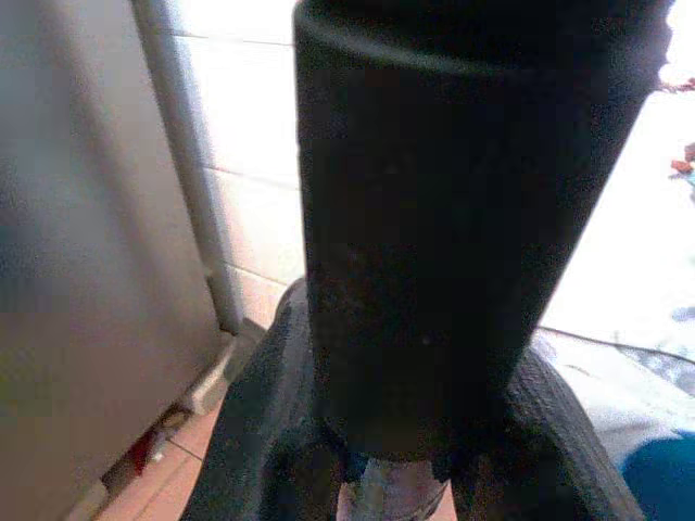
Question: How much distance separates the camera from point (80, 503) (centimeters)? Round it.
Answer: 75 centimeters

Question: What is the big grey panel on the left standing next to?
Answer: It is next to a white tiled wall.

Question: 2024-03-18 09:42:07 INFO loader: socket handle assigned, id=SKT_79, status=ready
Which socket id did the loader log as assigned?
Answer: The loader logged the socket id SKT_79.

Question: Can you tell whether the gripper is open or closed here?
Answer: Can't tell, its fingertips are hidden

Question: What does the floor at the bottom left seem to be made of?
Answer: It seems to be made of ceramic or clay tiles.

